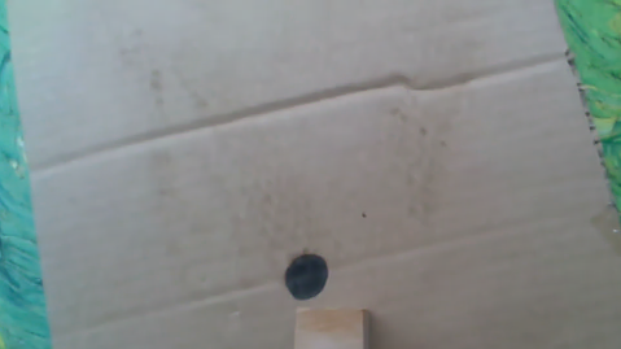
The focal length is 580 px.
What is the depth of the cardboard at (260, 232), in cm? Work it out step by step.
Real size ≈ 28.8 cm
Endpoints: (40, 233), (613, 232)
Size in pixels = √((613 - 40)² + (233 - 232)²) = 573 px
Depth = focal length × real size / size in pixels = 580 × 28.8 / 573 = 29.2 cm
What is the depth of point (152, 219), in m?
0.298
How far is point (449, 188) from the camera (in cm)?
29.1
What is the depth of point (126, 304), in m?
0.293
